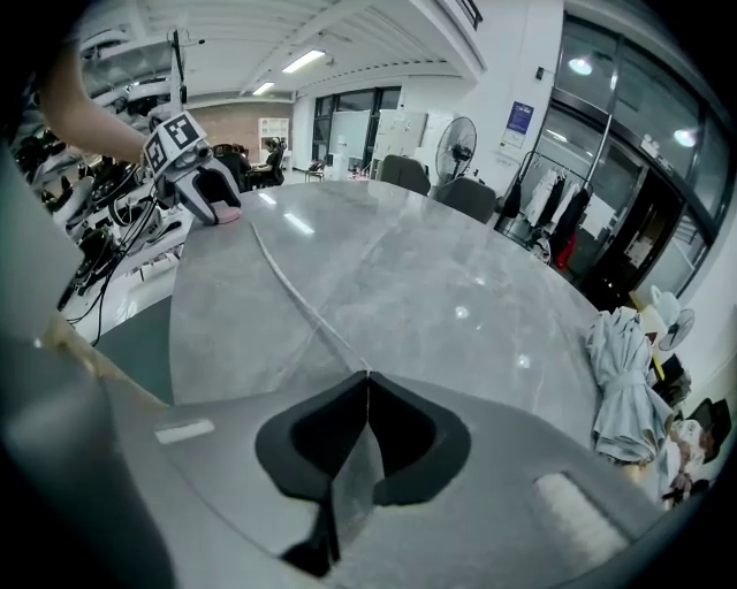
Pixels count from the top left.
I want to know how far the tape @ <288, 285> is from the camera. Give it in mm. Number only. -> 163
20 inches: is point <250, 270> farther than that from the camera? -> No
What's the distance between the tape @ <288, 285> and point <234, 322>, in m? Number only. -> 0.061
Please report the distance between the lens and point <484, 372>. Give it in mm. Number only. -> 125
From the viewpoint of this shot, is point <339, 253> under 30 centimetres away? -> Yes
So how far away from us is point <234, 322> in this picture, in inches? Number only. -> 4.8
